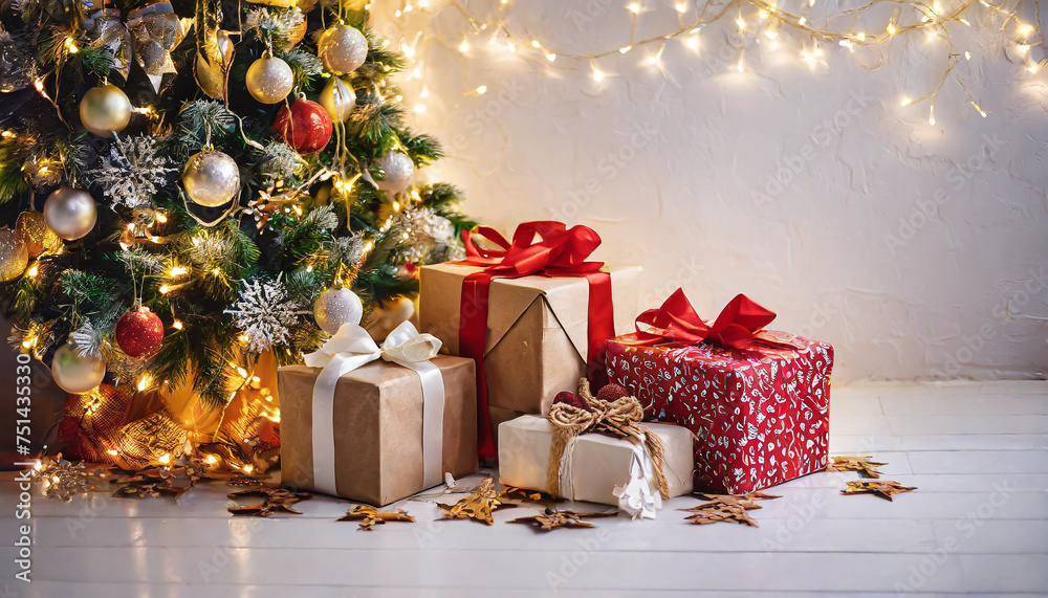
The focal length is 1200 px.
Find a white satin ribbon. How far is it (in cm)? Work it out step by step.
Location: (366, 353)
Edges: (315, 487), (416, 330)
Size in pixels = √((416 − 315)² + (487 − 330)²) = 187 px
Actual size ≈ 19.3 cm
Depth = focal length × actual size / size in pixels = 1200 × 19.3 / 187 = 123.9 cm
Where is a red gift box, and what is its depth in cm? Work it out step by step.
Location: (730, 391)
Edges: (636, 332), (825, 451)
Size in pixels = √((825 − 636)² + (451 − 332)²) = 223 px
Actual size ≈ 23.1 cm
Depth = focal length × actual size / size in pixels = 1200 × 23.1 / 223 = 124.3 cm
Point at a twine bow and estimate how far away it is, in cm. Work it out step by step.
Location: (606, 423)
Edges: (549, 421), (661, 442)
Size in pixels = √((661 − 549)² + (442 − 421)²) = 114 px
Actual size ≈ 11.5 cm
Depth = focal length × actual size / size in pixels = 1200 × 11.5 / 114 = 121.1 cm
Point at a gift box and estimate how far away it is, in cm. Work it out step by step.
Location: (527, 315)
Edges: (450, 353), (638, 267)
Size in pixels = √((638 − 450)² + (353 − 267)²) = 207 px
Actual size ≈ 22.8 cm
Depth = focal length × actual size / size in pixels = 1200 × 22.8 / 207 = 132.2 cm
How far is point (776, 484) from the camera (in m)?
1.24
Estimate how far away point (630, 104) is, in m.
1.54
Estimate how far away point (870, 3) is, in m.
1.50
